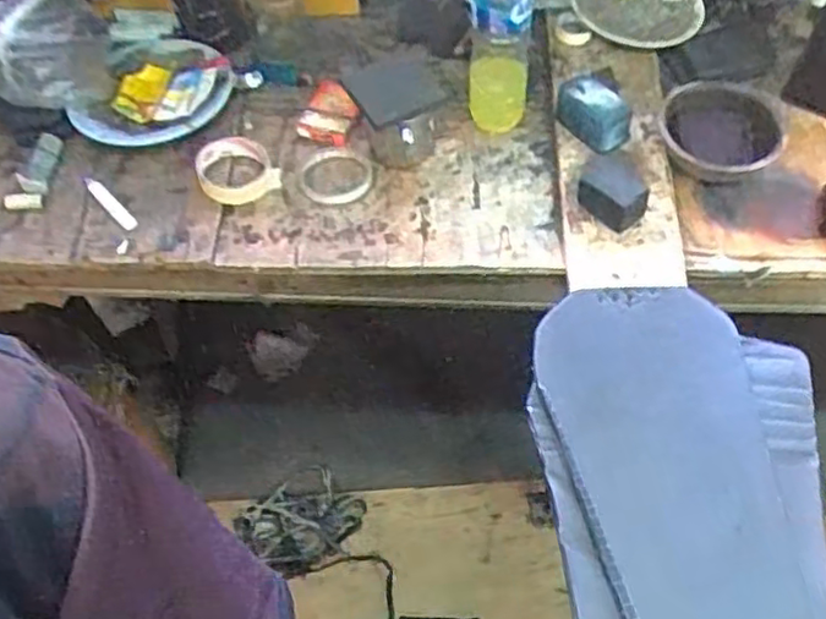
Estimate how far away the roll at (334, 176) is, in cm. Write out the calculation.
Edge pixels: (297, 178), (375, 178)
Physical size ~ 9.1 cm
Apparent size = 375 - 297 = 78 px
Focal length ~ 780 px
Distance = focal length * physical size / apparent size = 780 * 9.1 / 78 = 91.0 cm
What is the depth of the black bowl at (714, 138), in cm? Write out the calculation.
Edge pixels: (659, 129), (786, 129)
Physical size ~ 14.7 cm
Apparent size = 786 - 659 = 127 px
Distance = focal length * physical size / apparent size = 780 * 14.7 / 127 = 90.3 cm
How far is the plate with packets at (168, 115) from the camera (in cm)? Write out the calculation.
Edge pixels: (66, 110), (224, 110)
Physical size ~ 18.9 cm
Apparent size = 224 - 66 = 158 px
Distance = focal length * physical size / apparent size = 780 * 18.9 / 158 = 93.3 cm
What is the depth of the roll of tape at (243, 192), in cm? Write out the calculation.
Edge pixels: (194, 170), (281, 171)
Physical size ~ 9.9 cm
Apparent size = sqrt((281 - 194)**2 + (171 - 170)**2) = 87 px
Distance = focal length * physical size / apparent size = 780 * 9.9 / 87 = 88.8 cm
